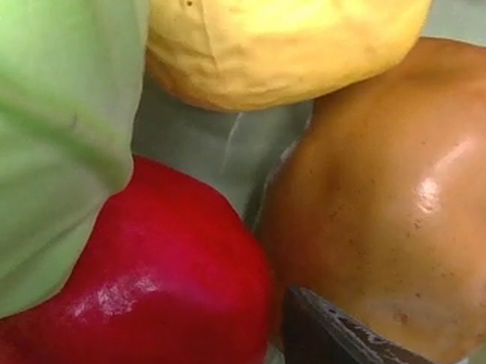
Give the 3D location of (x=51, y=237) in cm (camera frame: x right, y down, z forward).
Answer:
(-2.8, 0.8, 9.0)

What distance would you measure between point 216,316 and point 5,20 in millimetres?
89

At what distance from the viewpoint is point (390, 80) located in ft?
0.512

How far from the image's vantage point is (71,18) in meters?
0.071

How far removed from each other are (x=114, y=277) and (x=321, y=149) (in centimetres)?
6.1

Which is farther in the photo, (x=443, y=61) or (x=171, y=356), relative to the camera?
(x=443, y=61)

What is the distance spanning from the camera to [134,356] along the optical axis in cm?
13.1

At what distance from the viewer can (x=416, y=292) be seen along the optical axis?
0.149 m

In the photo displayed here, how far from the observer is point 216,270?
140mm

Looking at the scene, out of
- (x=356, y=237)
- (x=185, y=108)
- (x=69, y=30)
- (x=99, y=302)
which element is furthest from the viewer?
(x=185, y=108)

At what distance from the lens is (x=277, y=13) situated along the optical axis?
4.90 inches

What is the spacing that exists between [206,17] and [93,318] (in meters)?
0.063

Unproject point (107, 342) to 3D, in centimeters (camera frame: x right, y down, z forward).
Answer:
(-2.8, 3.3, 12.8)

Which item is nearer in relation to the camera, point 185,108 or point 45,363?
point 45,363

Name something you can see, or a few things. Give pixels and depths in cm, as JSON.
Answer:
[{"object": "red fruit", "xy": [124, 354], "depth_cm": 13.0}]

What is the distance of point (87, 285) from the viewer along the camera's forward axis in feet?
0.413

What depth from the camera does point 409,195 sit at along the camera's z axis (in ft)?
0.481

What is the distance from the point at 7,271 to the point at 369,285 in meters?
0.089
